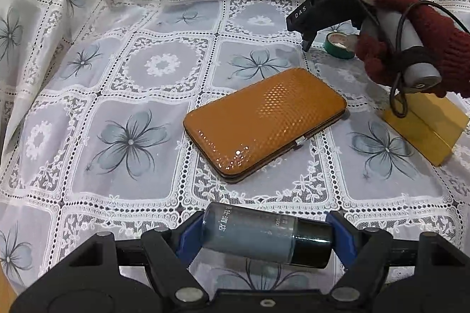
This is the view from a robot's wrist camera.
Suppose the brown wallet case at x=249, y=127 gets the label 'smaller item' and the small bottle at x=284, y=239 gets 'larger item'. Is that labeling mistaken?
[1] yes
[2] no
Answer: 1
If claim one is that the small bottle at x=284, y=239 is narrower than the brown wallet case at x=249, y=127 and claim two is that the small bottle at x=284, y=239 is wider than the brown wallet case at x=249, y=127, which is accurate, claim two or claim one?
[1] claim one
[2] claim two
Answer: 1
